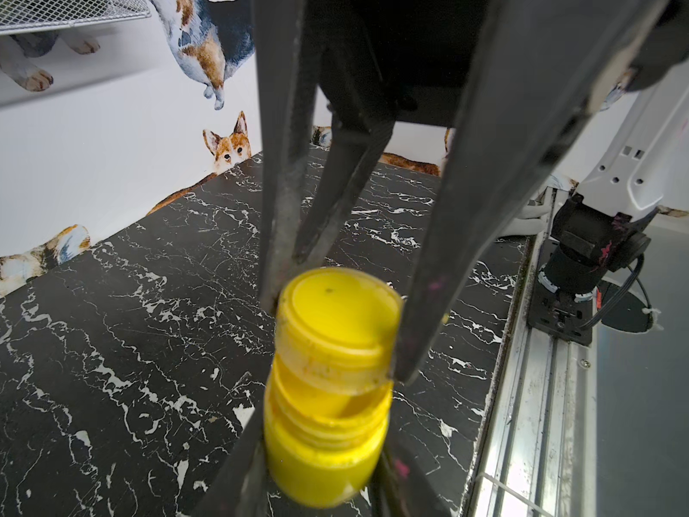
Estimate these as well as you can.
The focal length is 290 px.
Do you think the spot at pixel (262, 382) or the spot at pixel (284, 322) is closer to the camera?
The spot at pixel (284, 322).
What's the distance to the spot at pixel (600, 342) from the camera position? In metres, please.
0.413 m.
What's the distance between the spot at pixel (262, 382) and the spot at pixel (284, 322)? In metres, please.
0.329 m.
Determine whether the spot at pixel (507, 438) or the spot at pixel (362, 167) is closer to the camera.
The spot at pixel (362, 167).
